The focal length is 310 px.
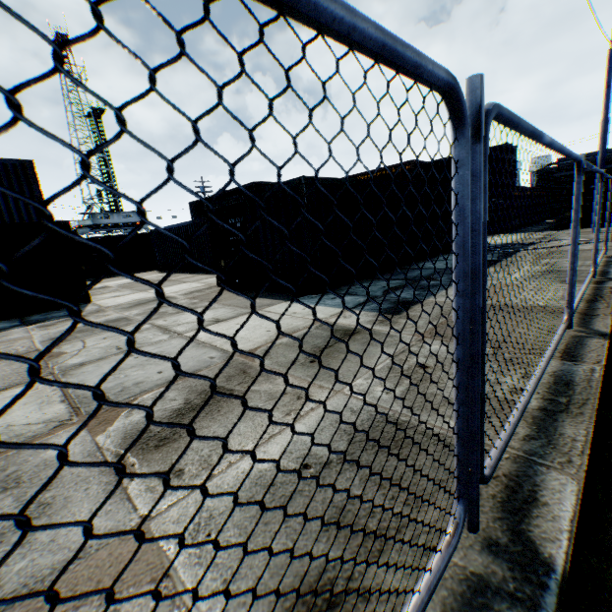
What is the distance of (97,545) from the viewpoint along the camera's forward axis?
1935 mm

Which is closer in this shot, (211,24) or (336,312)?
(211,24)

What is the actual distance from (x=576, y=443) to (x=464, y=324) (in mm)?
1794

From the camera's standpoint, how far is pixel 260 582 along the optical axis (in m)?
1.62

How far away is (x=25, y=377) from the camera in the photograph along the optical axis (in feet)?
16.1

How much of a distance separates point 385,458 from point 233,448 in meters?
1.24

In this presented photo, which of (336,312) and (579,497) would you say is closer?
(579,497)

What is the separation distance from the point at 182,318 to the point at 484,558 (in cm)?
717

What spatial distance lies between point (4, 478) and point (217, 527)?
6.79 ft

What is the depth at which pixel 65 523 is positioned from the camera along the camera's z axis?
1.39ft

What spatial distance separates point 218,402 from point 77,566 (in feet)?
5.61

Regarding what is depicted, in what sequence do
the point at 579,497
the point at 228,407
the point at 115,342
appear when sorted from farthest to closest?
the point at 115,342 > the point at 228,407 > the point at 579,497

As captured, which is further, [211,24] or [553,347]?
[553,347]

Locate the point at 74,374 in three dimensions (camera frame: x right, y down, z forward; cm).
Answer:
(-348, 103, 478)

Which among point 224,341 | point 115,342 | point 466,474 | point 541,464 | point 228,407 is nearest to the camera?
point 466,474

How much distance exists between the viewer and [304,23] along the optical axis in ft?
2.09

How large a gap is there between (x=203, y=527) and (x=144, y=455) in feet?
3.51

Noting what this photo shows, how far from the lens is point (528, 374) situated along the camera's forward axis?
3256mm

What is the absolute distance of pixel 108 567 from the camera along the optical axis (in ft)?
5.88

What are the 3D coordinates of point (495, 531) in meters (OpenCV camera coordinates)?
(1.03, 1.23, 1.72)

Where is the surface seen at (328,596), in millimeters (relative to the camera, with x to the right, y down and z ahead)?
(106, 1393, 1518)

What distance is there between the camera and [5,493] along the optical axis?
2.47 meters

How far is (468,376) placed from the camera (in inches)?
56.3
